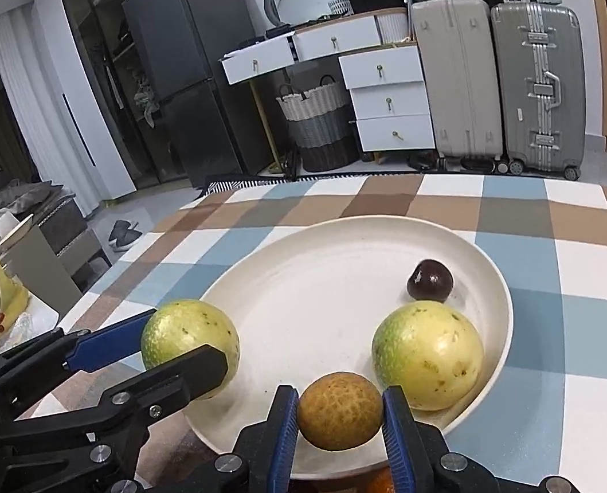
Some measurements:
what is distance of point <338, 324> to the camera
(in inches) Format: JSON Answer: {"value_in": 9}
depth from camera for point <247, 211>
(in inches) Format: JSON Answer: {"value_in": 18}
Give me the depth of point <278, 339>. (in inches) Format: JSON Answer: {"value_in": 9}
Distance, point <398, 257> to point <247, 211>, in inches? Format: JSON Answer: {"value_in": 10}
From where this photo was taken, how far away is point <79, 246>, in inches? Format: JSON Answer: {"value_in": 65}
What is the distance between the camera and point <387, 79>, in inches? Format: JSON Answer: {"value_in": 58}
